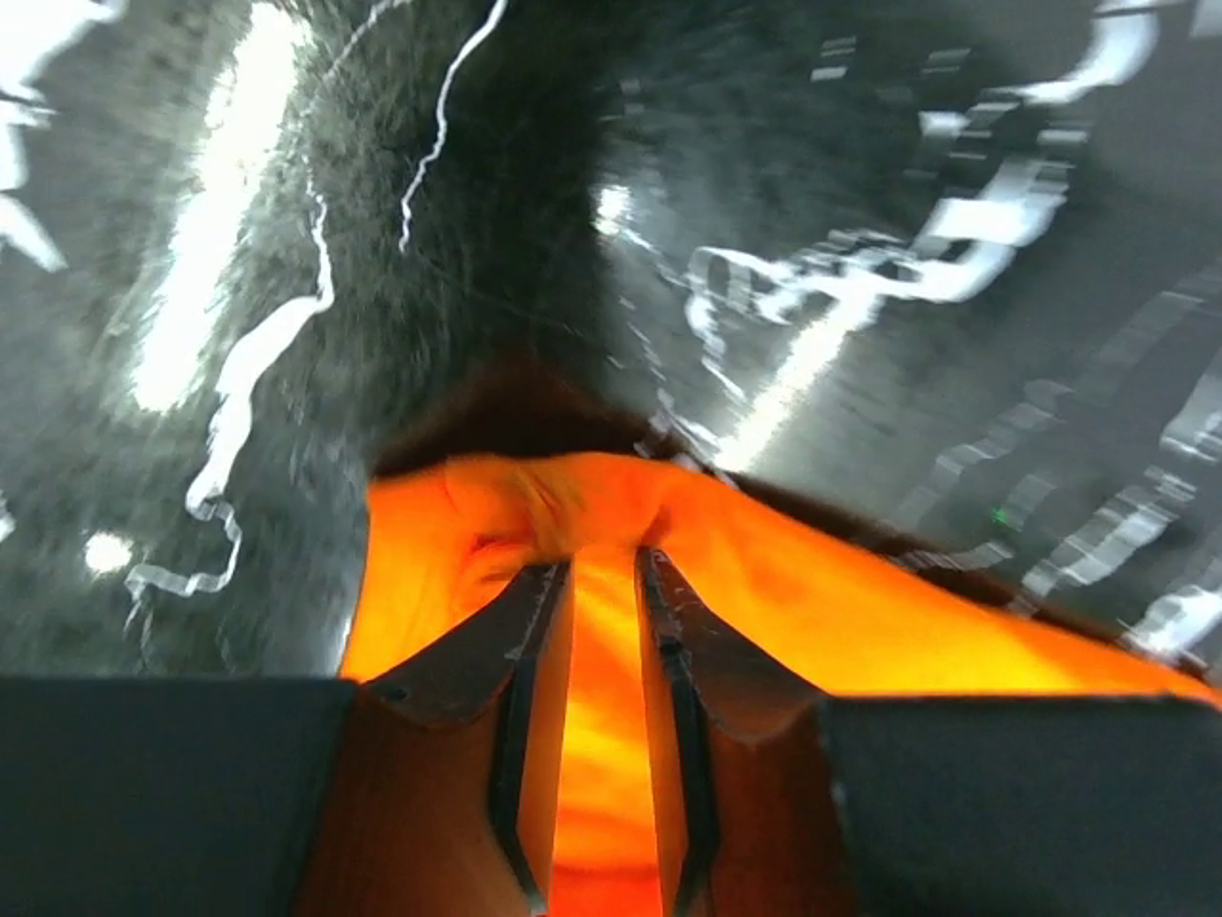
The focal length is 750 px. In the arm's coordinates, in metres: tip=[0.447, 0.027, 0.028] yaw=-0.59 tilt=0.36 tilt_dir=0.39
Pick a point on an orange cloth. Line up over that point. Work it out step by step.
Orange cloth: pixel (837, 612)
Where the gripper would land: (604, 561)
Gap right in the image ≈ 0.055 m
Gap up in the image ≈ -0.022 m
Image right, in the arm's axes = (cos(yaw), sin(yaw)) = (cos(-0.59), sin(-0.59)) = (0.831, -0.556)
Image up, in the arm's axes = (-sin(yaw), cos(yaw)) = (0.556, 0.831)
Move = gap right × image right + gap up × image up = 0.055 × (0.831, -0.556) + (-0.022) × (0.556, 0.831) = (0.033, -0.049) m
New position = tip + move = (0.447, 0.027) + (0.033, -0.049) = (0.480, -0.022) m
Length of the move = √(0.033² + (-0.049)²) = 0.059 m
Already lined up (within 0.02 m)? 0.059 ≥ 0.02, so no
